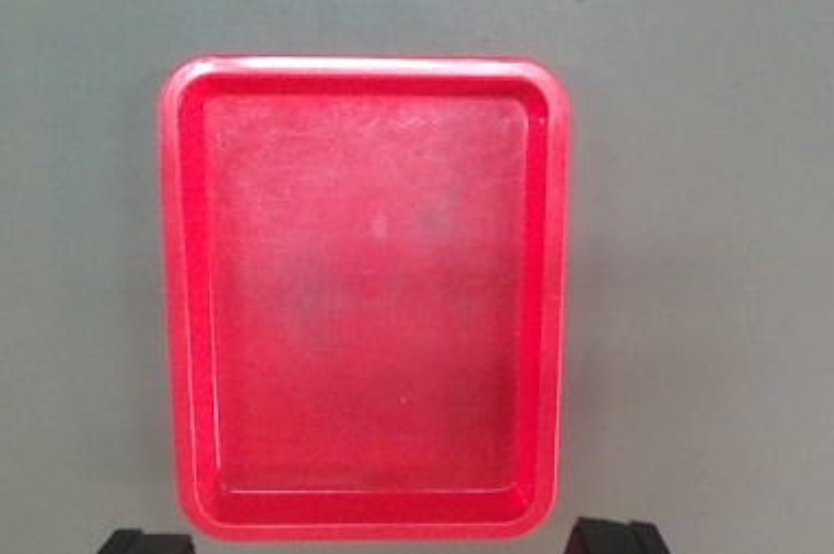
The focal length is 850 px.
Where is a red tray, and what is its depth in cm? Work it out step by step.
Pixel: (367, 208)
Endpoints: (363, 59), (363, 537)
Size in the image = 537 - 59 = 478 px
Actual size: about 32.6 cm
Distance = focal length * actual size / size in the image = 850 * 32.6 / 478 = 58.0 cm
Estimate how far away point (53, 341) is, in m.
0.591
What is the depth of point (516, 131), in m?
0.574
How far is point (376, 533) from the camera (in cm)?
59.1
